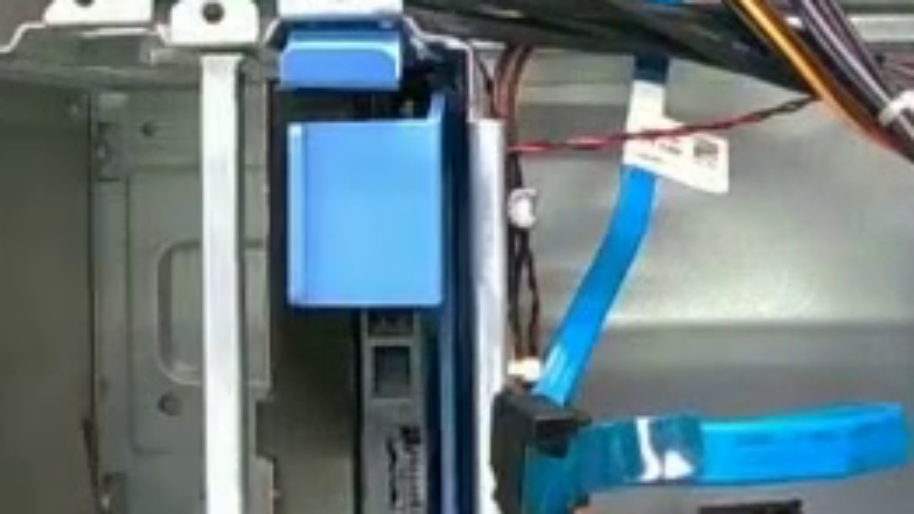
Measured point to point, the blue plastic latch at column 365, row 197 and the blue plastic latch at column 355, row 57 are 20 millimetres apart.
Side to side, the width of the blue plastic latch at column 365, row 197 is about 22 millimetres.
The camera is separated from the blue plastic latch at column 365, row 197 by 196 millimetres.
